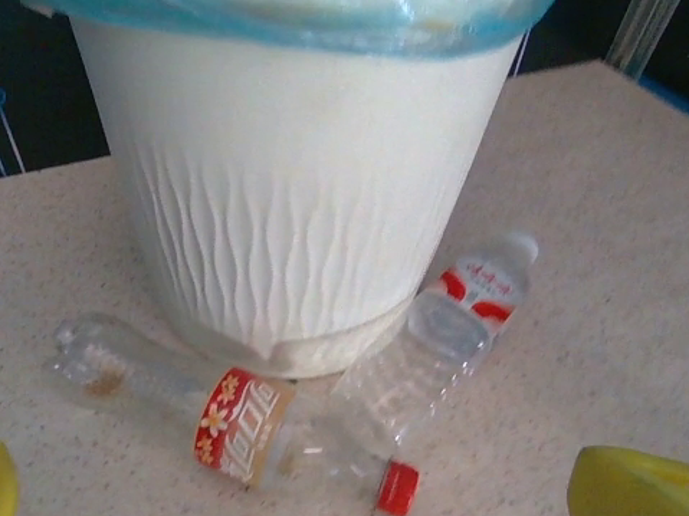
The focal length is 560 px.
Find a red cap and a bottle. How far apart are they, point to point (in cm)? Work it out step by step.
Red cap: at (402, 479), depth ≈ 31.5 cm
Bottle: at (261, 434), depth ≈ 31.7 cm
Difference in the image plane ≈ 8.3 cm
Depth difference = 31.7 - 31.5 = 0.2 cm
Total distance = √(difference in the image plane² + depth difference²) = √(8.3² + 0.2²) = 8.3 cm
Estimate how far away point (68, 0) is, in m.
0.220
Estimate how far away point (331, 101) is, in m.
0.222
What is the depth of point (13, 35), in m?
0.480
